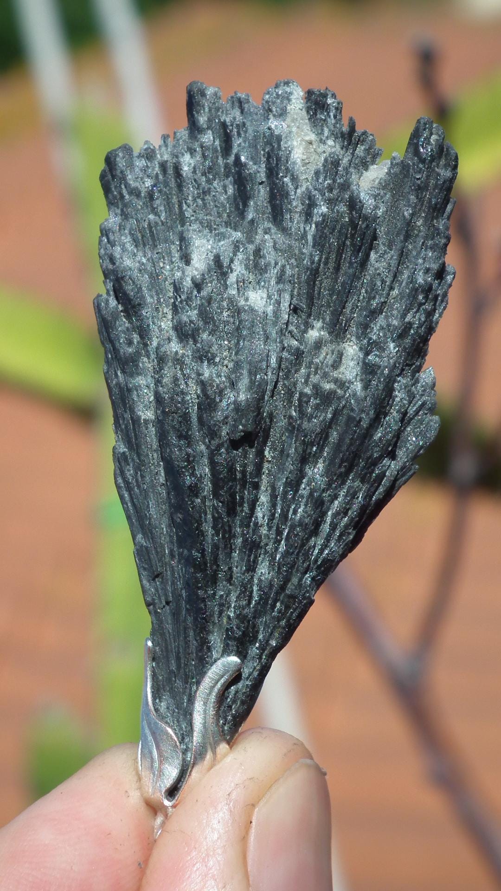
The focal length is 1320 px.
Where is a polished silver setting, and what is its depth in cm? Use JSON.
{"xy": [167, 742], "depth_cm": 12.7}
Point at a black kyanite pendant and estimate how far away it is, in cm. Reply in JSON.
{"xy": [261, 364], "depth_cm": 12.5}
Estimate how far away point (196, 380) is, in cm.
12.5
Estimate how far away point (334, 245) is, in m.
0.125
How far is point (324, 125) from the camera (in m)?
0.126
